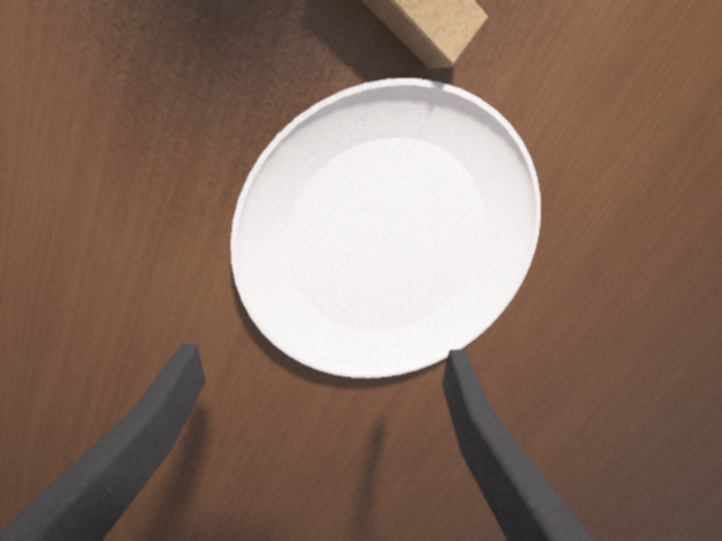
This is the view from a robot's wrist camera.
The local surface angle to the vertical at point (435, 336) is 64°.
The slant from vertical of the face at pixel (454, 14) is 90°.
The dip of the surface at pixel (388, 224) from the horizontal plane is 0°.
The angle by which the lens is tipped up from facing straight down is 29°.
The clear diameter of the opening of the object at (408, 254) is 144 mm.
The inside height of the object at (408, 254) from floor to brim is 12 mm.
